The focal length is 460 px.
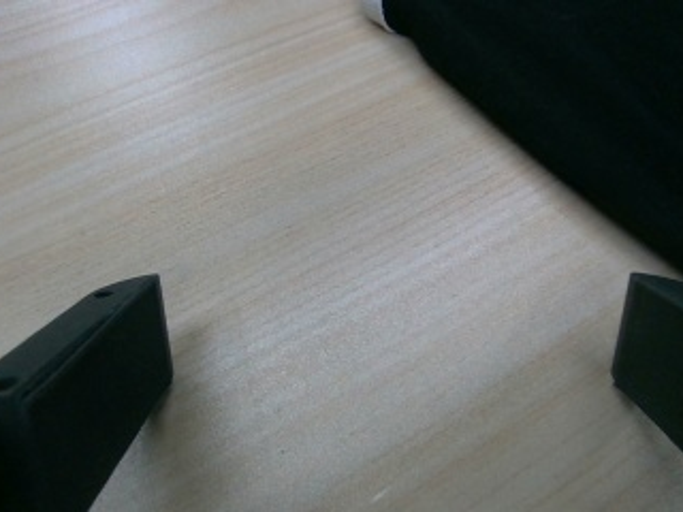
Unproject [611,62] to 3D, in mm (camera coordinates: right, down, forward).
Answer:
(83, -59, 139)

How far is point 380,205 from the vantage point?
12.2 cm

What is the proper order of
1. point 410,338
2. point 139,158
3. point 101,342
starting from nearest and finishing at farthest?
point 101,342, point 410,338, point 139,158

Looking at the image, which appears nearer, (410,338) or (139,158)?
(410,338)

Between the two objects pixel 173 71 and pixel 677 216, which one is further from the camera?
pixel 173 71

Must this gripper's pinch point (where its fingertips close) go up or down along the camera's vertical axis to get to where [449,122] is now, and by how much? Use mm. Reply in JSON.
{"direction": "up", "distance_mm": 46}

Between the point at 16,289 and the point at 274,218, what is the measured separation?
2.54 inches

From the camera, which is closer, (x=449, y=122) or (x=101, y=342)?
(x=101, y=342)

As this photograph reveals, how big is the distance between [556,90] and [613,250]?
0.052 m

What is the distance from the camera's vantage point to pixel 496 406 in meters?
0.099

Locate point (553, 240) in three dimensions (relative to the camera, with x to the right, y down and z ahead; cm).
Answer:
(5.4, -0.4, 11.6)

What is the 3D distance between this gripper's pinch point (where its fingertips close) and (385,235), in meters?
0.014

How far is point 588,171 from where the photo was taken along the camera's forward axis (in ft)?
0.405

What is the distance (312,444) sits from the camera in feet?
0.318

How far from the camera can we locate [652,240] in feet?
0.376

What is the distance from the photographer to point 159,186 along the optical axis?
0.413 ft

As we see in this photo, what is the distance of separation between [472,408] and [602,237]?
2.23 inches

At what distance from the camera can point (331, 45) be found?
0.487 feet

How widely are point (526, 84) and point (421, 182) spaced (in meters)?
0.047

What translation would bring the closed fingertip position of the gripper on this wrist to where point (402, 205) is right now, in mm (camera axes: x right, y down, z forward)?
(3, -21, 9)

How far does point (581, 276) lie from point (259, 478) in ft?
0.287

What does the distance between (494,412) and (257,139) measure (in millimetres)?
94

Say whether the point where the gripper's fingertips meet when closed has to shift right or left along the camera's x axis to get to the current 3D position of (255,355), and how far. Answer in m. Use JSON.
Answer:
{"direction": "left", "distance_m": 0.032}

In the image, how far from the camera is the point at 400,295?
111 millimetres

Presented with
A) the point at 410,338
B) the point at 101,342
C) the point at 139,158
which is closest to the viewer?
the point at 101,342

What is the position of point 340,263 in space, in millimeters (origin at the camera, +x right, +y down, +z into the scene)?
(0, 2, 115)

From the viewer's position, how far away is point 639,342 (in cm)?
7.9
